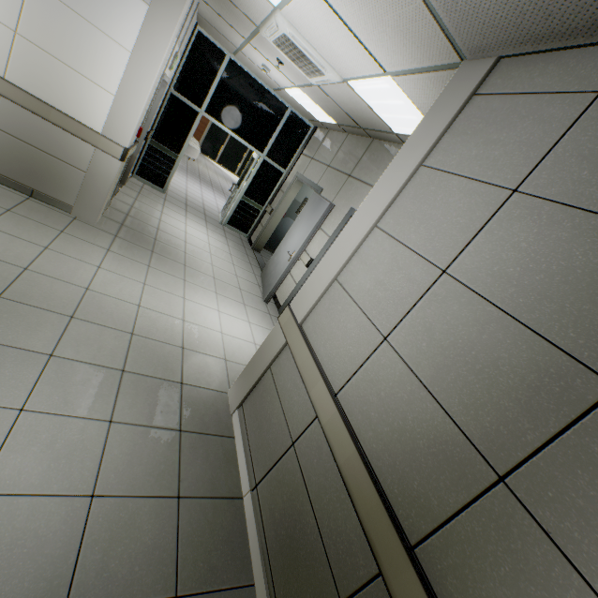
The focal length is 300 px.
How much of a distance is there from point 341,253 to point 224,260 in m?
4.09

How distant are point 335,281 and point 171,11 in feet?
11.8

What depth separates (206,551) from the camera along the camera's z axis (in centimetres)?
182

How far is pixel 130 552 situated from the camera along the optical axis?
1.62m

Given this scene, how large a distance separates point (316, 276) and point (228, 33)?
16.7ft

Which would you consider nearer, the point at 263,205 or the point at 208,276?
the point at 208,276

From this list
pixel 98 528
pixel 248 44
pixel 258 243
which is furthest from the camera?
pixel 258 243

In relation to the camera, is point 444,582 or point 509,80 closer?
point 444,582

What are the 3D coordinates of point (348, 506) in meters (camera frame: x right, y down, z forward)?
(0.25, 1.07, 1.55)

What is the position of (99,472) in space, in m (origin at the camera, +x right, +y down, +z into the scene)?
(-1.21, 1.06, 1.83)

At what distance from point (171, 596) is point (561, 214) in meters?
2.62

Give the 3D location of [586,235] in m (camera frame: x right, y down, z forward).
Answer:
(1.11, -0.25, 1.16)

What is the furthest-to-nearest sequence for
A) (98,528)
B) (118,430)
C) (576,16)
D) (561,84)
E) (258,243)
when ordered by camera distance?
(258,243), (118,430), (98,528), (561,84), (576,16)

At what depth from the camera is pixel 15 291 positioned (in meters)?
2.53

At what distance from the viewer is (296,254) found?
5047 mm

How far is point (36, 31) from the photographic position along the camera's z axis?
310 cm

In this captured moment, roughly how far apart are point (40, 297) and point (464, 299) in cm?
328

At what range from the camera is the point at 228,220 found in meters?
7.97

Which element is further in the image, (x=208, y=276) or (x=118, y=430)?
(x=208, y=276)

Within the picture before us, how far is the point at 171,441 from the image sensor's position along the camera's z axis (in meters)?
2.26

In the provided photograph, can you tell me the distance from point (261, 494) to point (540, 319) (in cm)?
200

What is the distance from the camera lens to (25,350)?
2174 mm

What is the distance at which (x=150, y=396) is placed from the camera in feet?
8.08
